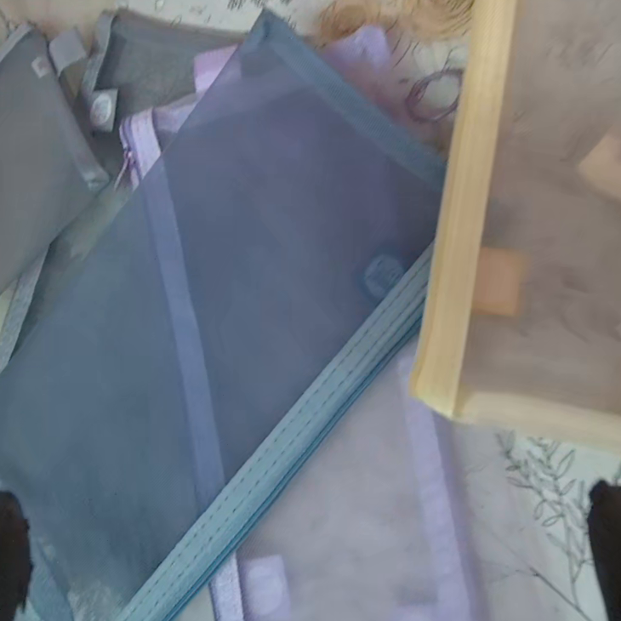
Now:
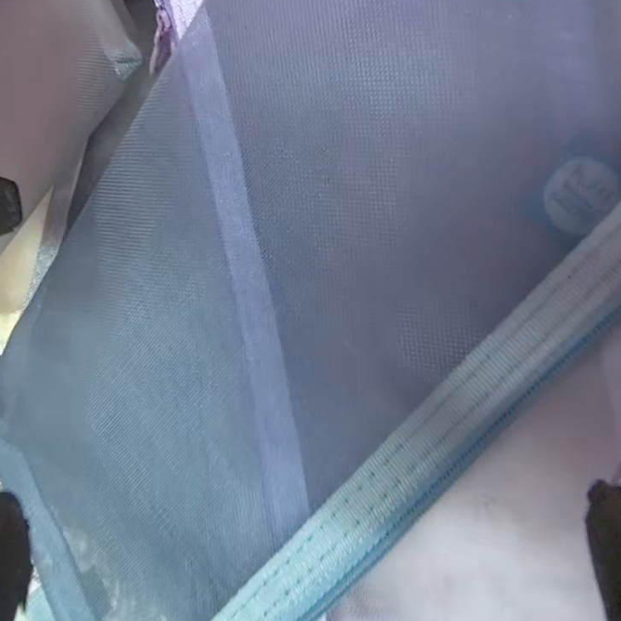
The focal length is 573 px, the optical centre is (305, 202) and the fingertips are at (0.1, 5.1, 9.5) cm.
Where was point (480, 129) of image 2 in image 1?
[328, 236]
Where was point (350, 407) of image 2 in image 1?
[250, 409]
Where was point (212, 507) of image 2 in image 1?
[154, 491]
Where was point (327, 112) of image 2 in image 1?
[239, 222]
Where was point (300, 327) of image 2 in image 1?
[220, 360]
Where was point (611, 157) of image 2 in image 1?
[400, 255]
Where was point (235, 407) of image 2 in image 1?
[172, 418]
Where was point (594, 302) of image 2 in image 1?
[389, 333]
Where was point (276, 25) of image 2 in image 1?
[208, 168]
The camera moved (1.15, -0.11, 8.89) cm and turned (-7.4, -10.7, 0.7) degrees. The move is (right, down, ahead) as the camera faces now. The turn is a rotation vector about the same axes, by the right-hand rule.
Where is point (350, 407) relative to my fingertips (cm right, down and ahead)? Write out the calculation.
Same point in image 1: (250, 409)
Lens distortion: small, but non-square pixels can throw off triangulation
Depth by eye ≈ 15.1 cm
Right of the camera ≈ 1.2 cm
Down from the camera ≈ 5.0 cm
Offset = (right, down, depth) − fingertips = (1.2, 5.0, 15.1) − (0.1, 5.1, 9.5) = (1.1, -0.1, 5.6) cm
Between the fingers? no
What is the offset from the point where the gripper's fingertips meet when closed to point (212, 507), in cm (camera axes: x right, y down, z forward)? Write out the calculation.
Same point in image 1: (154, 491)
Lens distortion: small
Without the rotation = (154, 491) rotated by (7.4, 10.7, -0.7) degrees = (272, 397)
Shift in y = 397 − 507 = -110 px
Pixels from centre = 397 − 202 = 195 px
Depth = (focal length × move down − pixels from centre × move ahead) ÷ shift = (573 × (-0.11) − 195 × 8.89) ÷ (-110) = (-63.03 − 1733.55) ÷ (-110) = -1796.58 ÷ (-110) = 16.3 cm
Right of the camera ≈ -2.6 cm
Down from the camera ≈ 8.1 cm
Offset = (right, down, depth) − fingertips = (-2.6, 8.1, 16.3) − (0.1, 5.1, 9.5) = (-2.7, 3.0, 6.8) cm
Between the fingers? no
